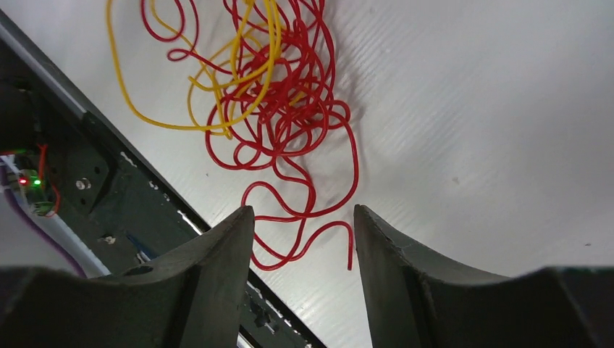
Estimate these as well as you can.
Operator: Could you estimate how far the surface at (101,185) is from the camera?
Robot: It's about 26.2 cm away.
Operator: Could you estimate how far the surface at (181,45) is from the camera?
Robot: It's about 21.3 cm away.
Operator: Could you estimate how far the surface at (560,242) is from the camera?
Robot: It's about 16.2 cm away.
